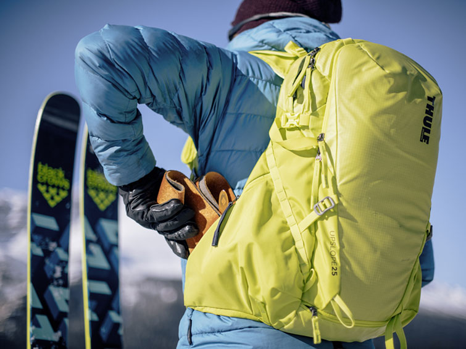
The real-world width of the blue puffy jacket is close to 60 centimeters.
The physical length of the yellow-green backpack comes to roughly 48 centimeters.
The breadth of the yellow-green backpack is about 30 centimeters.
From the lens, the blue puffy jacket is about 107 centimeters away.
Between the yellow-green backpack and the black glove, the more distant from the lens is the black glove.
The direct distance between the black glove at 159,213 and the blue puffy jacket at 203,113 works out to 20 centimeters.
